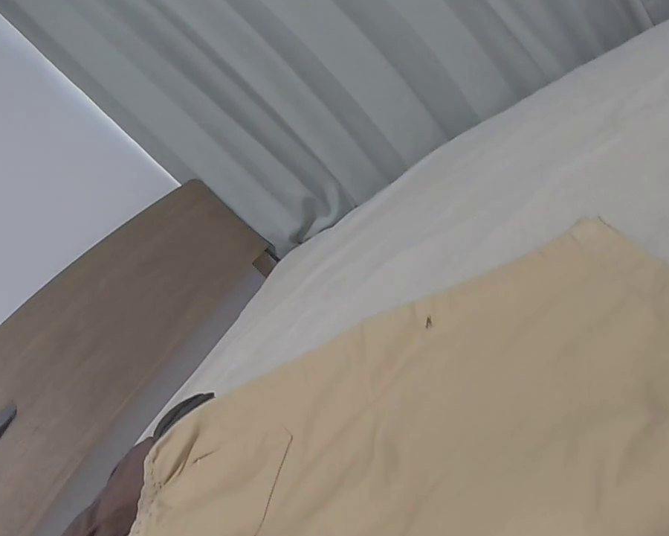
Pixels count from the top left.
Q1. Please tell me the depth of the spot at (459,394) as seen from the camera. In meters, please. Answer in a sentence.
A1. Measured from the camera, the spot at (459,394) is 0.185 metres away.

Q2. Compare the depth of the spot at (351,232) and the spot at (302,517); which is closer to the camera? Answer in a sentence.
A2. Of the two, the spot at (351,232) and the spot at (302,517), the one nearest the camera is the spot at (302,517).

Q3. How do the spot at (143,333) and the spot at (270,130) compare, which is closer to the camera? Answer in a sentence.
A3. Looking at the spot at (143,333) and the spot at (270,130), the camera sits closer to the spot at (143,333).

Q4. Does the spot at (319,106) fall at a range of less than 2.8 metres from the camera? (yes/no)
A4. yes

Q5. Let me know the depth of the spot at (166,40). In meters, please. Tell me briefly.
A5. The spot at (166,40) sits 1.184 metres from the camera.

